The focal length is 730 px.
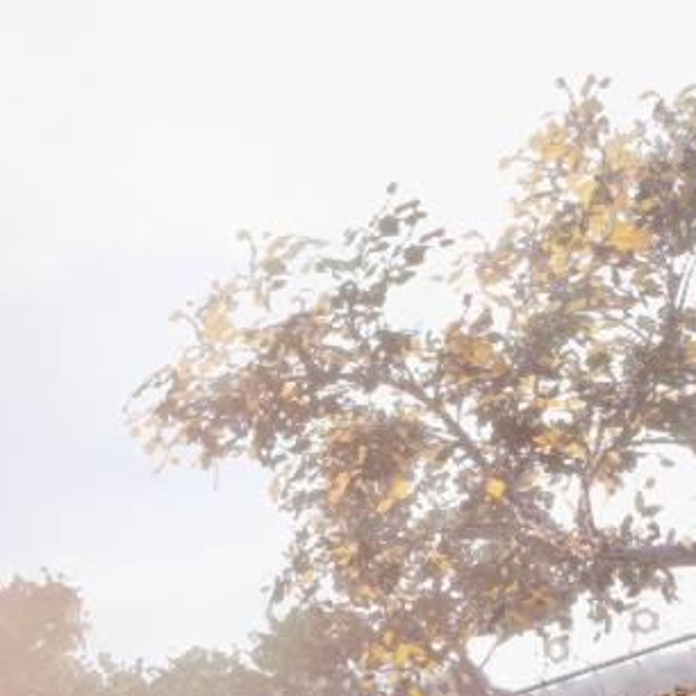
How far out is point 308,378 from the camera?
32.7 m

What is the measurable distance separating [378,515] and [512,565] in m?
30.5

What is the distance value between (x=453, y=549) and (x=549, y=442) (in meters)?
24.5

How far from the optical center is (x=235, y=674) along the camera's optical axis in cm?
5657

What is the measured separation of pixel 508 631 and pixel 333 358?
118 feet

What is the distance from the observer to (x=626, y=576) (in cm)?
3989

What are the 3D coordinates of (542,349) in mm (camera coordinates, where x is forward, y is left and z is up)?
(37218, -8704, -430)

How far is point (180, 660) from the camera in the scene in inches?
2569

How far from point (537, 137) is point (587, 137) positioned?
289 centimetres

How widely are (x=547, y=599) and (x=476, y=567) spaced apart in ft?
39.8

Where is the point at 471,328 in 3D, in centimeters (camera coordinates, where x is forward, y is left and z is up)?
(3102, -459, 49)

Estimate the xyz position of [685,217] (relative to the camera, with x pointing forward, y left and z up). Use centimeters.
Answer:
(4243, -1646, 612)

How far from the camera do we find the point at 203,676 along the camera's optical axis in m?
63.7

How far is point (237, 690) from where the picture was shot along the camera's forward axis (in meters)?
57.3

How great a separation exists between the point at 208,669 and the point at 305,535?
37.4 meters

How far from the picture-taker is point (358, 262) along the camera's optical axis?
99.8ft

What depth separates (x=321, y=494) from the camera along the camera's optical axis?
198 feet

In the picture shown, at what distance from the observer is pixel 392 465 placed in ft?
108
